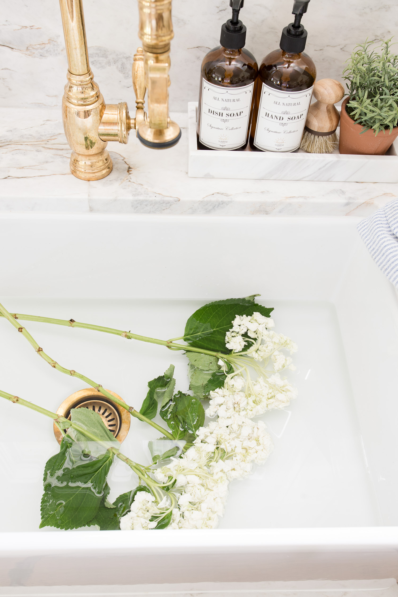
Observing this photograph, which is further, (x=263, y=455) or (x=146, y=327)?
(x=146, y=327)

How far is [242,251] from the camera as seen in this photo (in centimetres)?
76

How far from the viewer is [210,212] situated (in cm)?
72

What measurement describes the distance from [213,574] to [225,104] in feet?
2.11

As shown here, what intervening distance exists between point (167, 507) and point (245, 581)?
0.53ft

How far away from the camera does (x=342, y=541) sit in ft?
1.49

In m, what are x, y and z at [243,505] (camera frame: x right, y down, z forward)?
(0.07, 0.31, 0.64)

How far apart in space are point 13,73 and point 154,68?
18.6 inches

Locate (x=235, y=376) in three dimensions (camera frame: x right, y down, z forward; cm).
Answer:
(6, 13, 71)

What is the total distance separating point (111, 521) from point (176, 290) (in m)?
0.40

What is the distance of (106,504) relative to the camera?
23.6 inches

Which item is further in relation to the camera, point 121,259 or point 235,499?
point 121,259

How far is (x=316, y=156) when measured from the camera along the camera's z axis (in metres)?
0.70

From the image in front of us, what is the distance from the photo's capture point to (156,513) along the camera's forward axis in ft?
1.85

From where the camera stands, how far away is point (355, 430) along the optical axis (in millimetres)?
715

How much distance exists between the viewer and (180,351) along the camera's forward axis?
781 mm

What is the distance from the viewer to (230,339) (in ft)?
2.38

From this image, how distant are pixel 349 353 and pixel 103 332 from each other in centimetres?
45

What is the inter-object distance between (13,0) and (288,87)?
0.45m

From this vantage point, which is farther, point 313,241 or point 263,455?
point 313,241

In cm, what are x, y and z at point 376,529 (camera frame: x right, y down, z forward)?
(19, 25, 46)
